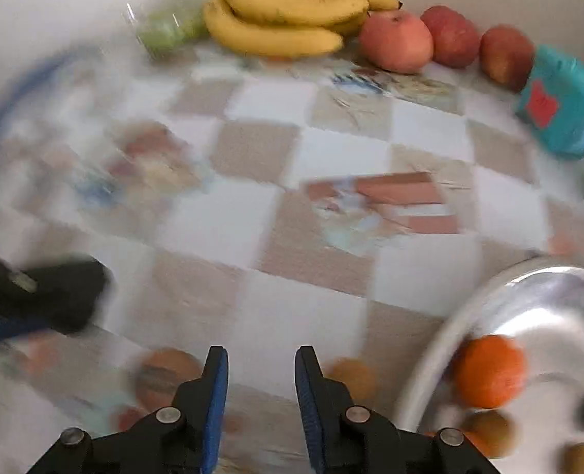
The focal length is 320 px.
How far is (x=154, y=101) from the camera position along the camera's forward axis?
0.910 feet

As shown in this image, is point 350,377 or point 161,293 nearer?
point 350,377

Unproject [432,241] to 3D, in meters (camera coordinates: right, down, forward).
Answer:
(0.085, 0.001, 0.179)

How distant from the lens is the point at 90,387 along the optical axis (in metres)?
0.141

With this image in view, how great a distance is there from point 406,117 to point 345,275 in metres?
0.153

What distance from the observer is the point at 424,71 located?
282 mm

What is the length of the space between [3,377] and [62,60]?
622mm

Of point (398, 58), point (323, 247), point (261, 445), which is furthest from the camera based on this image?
point (398, 58)

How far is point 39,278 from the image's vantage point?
0.261 ft

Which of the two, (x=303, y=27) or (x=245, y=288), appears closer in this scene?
(x=245, y=288)

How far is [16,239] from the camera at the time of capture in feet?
0.679

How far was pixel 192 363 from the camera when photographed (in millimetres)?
150

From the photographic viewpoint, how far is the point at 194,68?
11.98 inches

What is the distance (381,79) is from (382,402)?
0.270m

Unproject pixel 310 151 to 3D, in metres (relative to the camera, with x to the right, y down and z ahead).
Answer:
(0.014, -0.061, 0.220)

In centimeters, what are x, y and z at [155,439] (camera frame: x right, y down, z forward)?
(-3.4, 5.0, 6.2)

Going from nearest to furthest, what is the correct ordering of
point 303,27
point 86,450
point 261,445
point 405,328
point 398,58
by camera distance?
point 86,450, point 261,445, point 405,328, point 398,58, point 303,27

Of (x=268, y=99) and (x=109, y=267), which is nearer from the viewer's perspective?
(x=109, y=267)

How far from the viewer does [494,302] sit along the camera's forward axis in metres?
0.128

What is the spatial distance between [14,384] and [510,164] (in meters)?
0.412

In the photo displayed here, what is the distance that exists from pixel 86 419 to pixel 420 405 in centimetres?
17.6

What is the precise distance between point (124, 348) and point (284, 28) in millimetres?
320

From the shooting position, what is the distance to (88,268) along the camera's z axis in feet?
0.335
